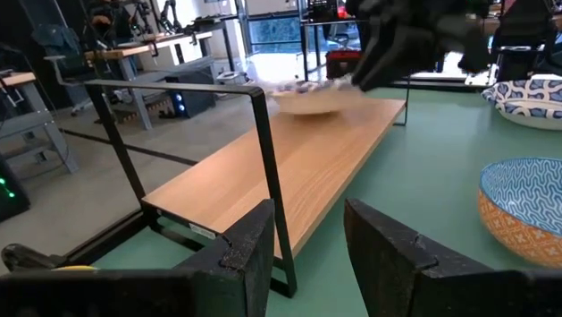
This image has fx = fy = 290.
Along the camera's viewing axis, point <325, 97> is 1.5ft out.
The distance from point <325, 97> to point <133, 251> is 1.1ft.
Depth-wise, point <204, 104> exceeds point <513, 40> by 9.5ft.
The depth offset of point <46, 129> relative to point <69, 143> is -2.5ft.
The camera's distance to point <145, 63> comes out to 10.6ft.
